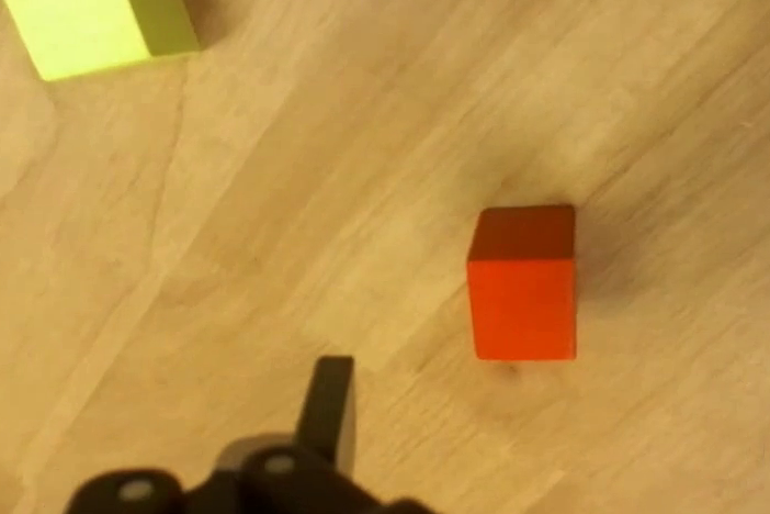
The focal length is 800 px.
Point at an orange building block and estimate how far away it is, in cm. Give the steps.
Location: (523, 239)
Edges: (520, 208), (522, 361)
Apparent size = sqrt((522 - 520)**2 + (361 - 208)**2) = 153 px
Real size ~ 4.4 cm
Distance = focal length * real size / apparent size = 800 * 4.4 / 153 = 23.0 cm
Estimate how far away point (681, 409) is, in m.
0.26
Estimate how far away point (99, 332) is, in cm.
29.5
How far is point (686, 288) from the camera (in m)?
0.24
